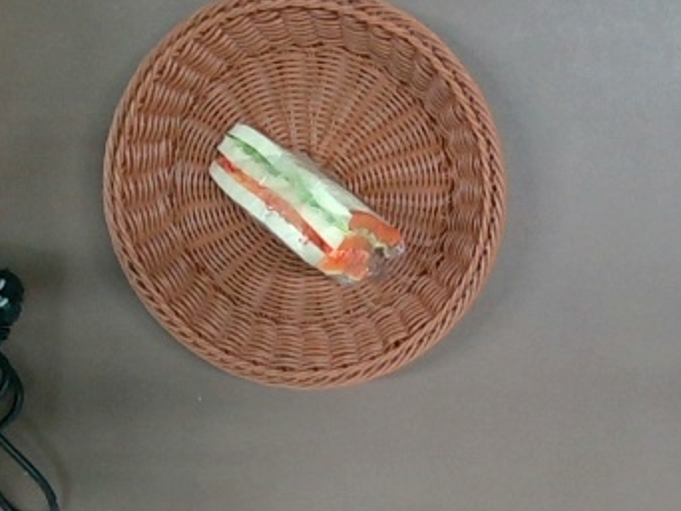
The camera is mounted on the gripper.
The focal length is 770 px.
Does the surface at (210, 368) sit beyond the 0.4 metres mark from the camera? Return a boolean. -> true
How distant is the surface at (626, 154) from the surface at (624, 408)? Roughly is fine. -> ~0.21 metres
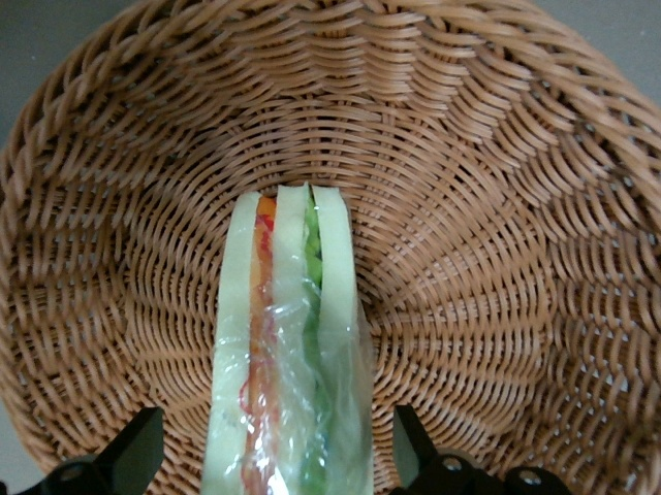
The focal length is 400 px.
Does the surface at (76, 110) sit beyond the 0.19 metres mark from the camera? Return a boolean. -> false
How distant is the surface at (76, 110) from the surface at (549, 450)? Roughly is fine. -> ~0.25 metres
